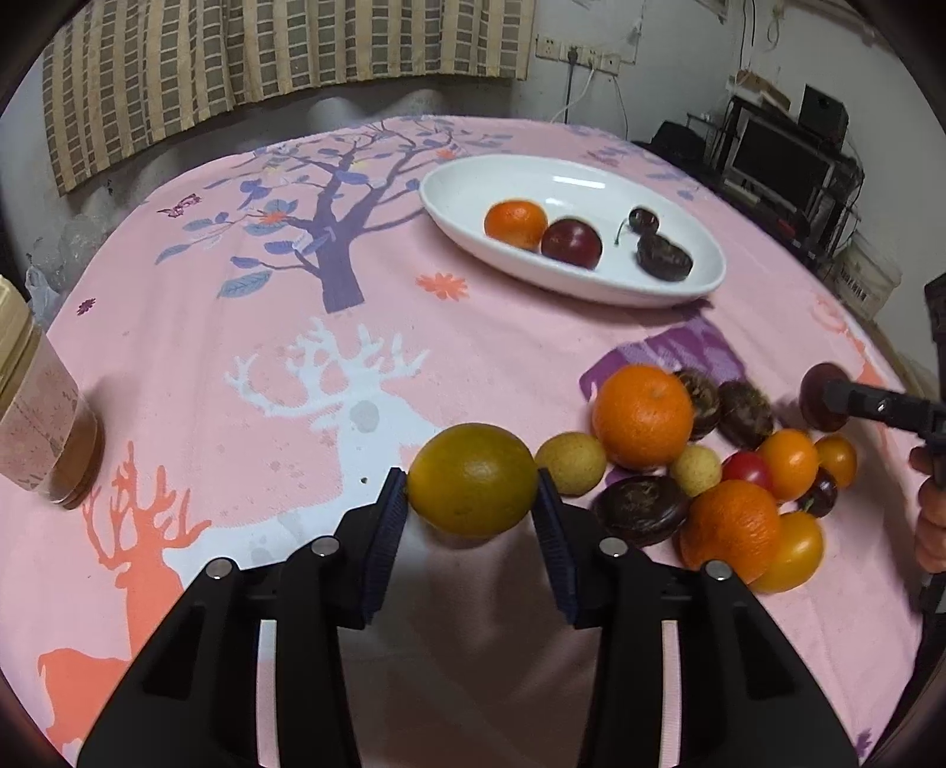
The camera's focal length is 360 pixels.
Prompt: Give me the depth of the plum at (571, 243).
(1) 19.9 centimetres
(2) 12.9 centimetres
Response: 1

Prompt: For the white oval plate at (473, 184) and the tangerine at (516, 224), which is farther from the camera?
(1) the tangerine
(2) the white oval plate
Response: 2

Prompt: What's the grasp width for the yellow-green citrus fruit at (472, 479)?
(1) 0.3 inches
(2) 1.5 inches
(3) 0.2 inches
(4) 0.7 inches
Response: 2

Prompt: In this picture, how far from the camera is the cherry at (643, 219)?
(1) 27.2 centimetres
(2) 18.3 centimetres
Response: 1

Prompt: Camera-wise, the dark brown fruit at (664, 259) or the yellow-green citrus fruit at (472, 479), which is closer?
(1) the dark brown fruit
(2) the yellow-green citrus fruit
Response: 2

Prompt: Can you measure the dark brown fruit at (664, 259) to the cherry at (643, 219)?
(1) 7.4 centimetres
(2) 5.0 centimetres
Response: 1

